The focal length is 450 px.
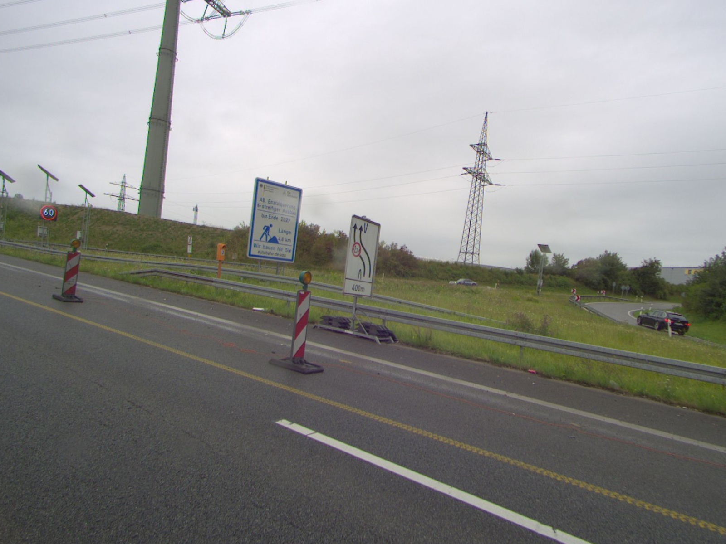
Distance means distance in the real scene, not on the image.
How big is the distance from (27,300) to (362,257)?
7.75 m

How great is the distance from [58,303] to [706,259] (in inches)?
2472

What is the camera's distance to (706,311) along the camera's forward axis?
39.0 m

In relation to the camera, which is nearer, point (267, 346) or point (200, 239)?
point (267, 346)

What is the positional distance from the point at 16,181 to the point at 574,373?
4716 cm

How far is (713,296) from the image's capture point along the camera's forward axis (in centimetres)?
3815

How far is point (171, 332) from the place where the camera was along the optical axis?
887 centimetres

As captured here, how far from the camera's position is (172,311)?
12.0m

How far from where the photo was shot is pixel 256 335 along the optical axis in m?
9.74

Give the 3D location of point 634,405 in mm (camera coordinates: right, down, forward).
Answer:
(4649, 2206, 7349)

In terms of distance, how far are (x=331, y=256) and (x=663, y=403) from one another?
59263 millimetres

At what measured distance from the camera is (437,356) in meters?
10.0

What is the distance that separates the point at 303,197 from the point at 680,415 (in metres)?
21.9

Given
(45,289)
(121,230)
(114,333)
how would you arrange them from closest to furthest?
(114,333)
(45,289)
(121,230)

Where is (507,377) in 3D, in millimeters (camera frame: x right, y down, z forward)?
(2826, 1979, 8509)

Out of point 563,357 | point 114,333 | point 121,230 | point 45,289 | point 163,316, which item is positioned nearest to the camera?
point 114,333

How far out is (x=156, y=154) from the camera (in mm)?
81125

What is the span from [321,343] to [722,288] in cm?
4102

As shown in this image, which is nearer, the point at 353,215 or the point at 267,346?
the point at 267,346

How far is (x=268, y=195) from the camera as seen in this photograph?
2494 centimetres

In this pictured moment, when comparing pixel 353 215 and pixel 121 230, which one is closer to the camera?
pixel 353 215

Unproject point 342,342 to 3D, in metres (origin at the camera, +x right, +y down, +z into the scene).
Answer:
(-0.49, 1.63, 10.81)

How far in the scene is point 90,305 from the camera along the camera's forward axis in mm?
11365
